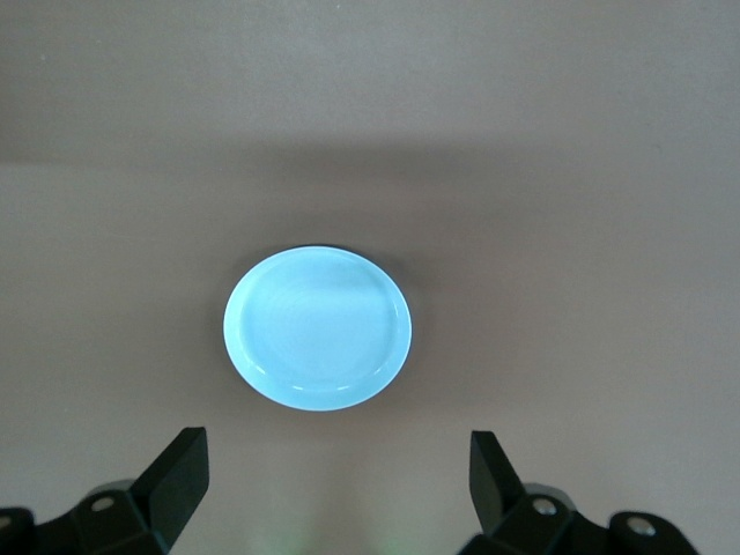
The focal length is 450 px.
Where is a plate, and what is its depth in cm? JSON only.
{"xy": [317, 320], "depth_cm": 46.2}
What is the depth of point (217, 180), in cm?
40.8
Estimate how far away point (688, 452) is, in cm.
55.5
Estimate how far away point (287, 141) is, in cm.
39.8
